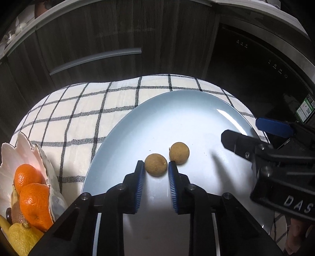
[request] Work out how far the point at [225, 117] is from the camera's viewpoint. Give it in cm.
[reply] 16.3 cm.
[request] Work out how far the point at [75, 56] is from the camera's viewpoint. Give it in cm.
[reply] 44.9 cm.
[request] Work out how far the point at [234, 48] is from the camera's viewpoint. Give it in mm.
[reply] 357 mm.
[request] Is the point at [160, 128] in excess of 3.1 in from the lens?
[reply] Yes.
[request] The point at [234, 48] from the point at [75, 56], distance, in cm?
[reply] 80.2 cm.
